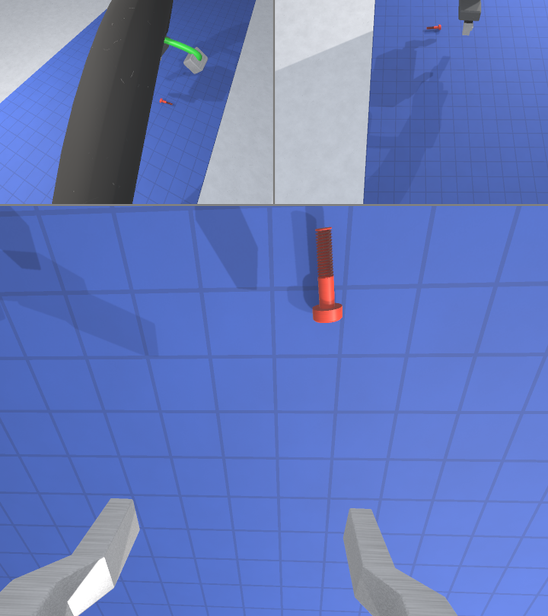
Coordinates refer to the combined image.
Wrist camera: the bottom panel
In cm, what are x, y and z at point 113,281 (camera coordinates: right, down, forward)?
(-8.5, -6.9, 18.0)

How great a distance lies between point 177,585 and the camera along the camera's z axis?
0.321m

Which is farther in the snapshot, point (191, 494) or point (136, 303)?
point (191, 494)

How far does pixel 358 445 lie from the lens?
8.92 inches

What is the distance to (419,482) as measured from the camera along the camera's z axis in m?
0.240

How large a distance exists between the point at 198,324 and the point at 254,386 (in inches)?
1.94

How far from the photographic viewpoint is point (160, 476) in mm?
251

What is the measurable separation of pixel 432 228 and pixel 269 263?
0.079 m

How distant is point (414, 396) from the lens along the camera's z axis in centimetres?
20.6

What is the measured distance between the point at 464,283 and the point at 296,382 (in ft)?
0.331

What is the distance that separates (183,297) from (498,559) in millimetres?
311

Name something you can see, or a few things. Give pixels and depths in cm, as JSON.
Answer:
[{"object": "bolt", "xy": [326, 281], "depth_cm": 16.4}]

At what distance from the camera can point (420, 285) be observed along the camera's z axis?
0.173 m

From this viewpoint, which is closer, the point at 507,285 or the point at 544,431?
the point at 507,285

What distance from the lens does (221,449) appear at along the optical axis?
0.770 ft

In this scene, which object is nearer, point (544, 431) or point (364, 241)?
point (364, 241)

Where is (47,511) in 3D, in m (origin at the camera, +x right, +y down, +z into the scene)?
(-0.185, 0.082, 0.277)

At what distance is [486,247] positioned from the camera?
0.534ft
